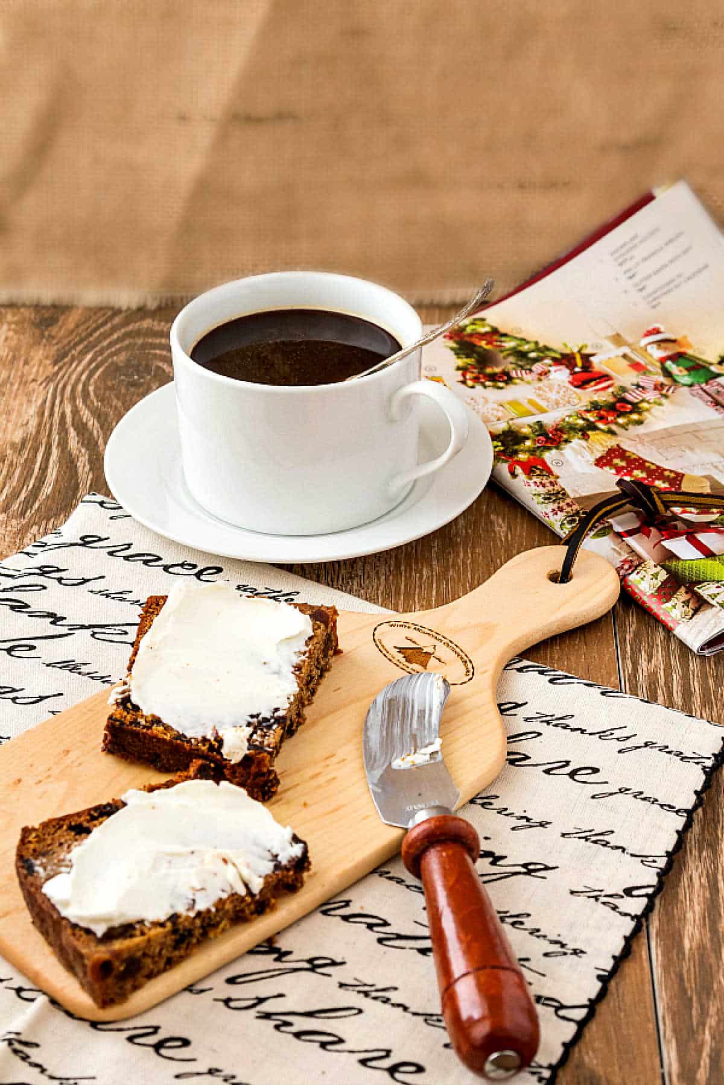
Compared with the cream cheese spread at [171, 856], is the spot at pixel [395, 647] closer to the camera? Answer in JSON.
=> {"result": false}
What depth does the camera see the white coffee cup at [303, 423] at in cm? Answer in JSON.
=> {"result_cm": 64.0}
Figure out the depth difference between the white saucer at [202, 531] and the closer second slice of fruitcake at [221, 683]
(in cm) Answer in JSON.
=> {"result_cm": 10.1}
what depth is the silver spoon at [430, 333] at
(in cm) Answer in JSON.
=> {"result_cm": 67.1}
